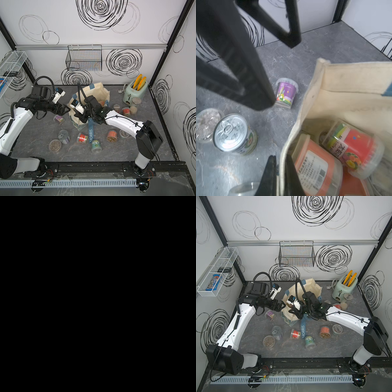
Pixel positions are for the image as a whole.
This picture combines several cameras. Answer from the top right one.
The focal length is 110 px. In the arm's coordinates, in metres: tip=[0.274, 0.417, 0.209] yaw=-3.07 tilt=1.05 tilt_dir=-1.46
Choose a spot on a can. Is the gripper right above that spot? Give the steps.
Can: at (230, 131)
Going straight down, the gripper lands at: (284, 169)
Offset right in the picture ≈ -0.112 m
Offset up in the picture ≈ 0.060 m
Picture right, in the arm's axes = (cos(yaw), sin(yaw)) = (cos(-3.07), sin(-3.07)) = (-0.997, -0.072)
Picture up, in the arm's axes = (-sin(yaw), cos(yaw)) = (0.072, -0.997)
Move = offset right * picture right + offset up * picture up = -0.112 * (-0.997, -0.072) + 0.060 * (0.072, -0.997) = (0.116, -0.052) m
Goal = tip + move = (0.274, 0.417) + (0.116, -0.052) = (0.390, 0.365) m
Length of the move = sqrt(0.116^2 + (-0.052)^2) = 0.127 m
Lined up (within 0.02 m)? 0.127 >= 0.02, so no
